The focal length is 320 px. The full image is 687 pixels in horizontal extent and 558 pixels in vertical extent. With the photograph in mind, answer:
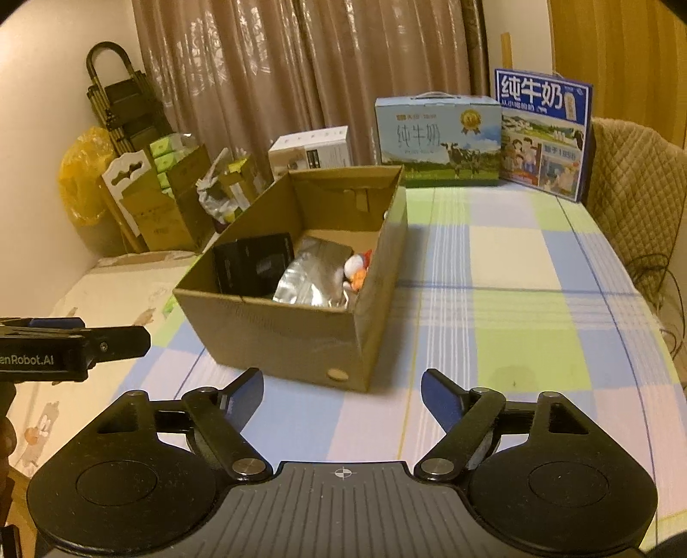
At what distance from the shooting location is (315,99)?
137.4 centimetres

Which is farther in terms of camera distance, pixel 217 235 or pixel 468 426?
pixel 217 235

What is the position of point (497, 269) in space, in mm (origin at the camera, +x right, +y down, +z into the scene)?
(239, -44, 457)

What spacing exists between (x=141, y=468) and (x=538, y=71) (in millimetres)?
993

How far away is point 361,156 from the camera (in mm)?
1606

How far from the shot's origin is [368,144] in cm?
154.1

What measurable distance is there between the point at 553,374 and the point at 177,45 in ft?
7.032

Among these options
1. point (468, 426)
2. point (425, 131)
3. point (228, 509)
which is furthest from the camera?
point (425, 131)

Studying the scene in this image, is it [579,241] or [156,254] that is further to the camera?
[156,254]

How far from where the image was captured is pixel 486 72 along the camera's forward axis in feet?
3.593

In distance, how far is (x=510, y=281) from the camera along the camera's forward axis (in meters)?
0.432

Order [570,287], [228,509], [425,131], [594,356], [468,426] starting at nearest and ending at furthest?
[228,509] < [468,426] < [594,356] < [570,287] < [425,131]

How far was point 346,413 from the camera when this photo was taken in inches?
12.86

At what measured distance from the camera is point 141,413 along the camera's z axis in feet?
0.223

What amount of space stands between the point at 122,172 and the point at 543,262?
164.9 cm

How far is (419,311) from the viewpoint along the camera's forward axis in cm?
42.2

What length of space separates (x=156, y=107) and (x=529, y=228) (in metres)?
2.108

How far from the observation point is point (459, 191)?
0.659 m

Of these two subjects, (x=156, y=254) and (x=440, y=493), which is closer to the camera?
(x=440, y=493)

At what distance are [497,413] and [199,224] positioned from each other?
141.0 centimetres

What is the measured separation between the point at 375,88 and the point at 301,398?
4.964 ft

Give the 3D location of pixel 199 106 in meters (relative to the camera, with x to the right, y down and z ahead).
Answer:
(-0.845, -1.114, 1.487)

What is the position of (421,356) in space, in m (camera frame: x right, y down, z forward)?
(0.091, 0.070, 0.367)
